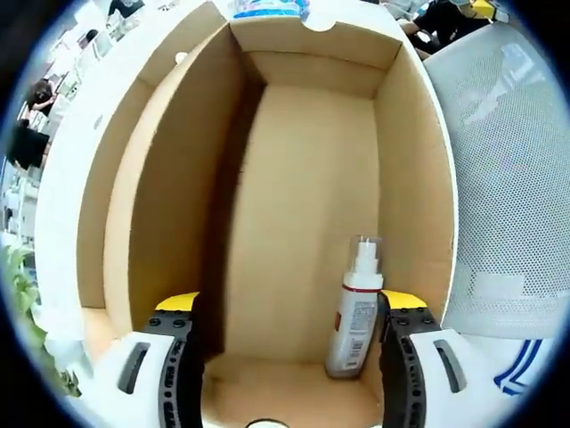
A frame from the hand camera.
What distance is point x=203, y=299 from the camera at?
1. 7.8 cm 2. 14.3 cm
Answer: 2.
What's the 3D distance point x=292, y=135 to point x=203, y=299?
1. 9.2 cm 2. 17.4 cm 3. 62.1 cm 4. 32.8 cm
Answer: 2.
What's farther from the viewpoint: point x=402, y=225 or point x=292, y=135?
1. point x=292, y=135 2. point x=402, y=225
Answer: 1.
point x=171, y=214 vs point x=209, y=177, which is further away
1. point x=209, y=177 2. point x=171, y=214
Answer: 1.
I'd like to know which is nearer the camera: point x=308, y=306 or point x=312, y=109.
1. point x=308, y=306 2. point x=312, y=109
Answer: 1.
